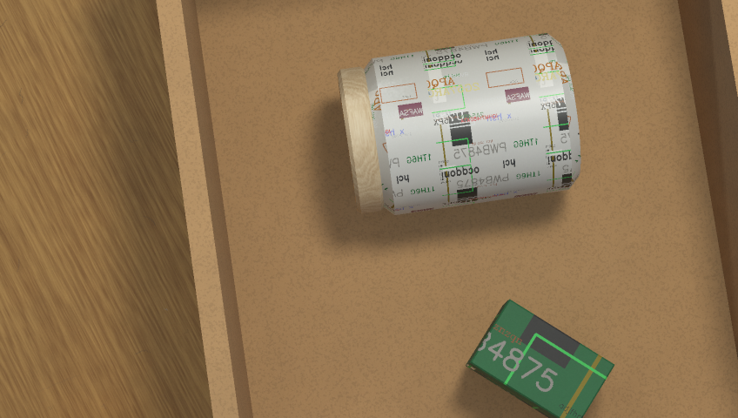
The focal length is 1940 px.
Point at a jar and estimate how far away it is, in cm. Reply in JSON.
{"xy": [460, 124], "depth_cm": 101.9}
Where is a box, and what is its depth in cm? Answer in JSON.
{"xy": [539, 363], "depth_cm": 103.6}
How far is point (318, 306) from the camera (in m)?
1.095
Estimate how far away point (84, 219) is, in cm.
110.5
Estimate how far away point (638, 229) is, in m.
1.099
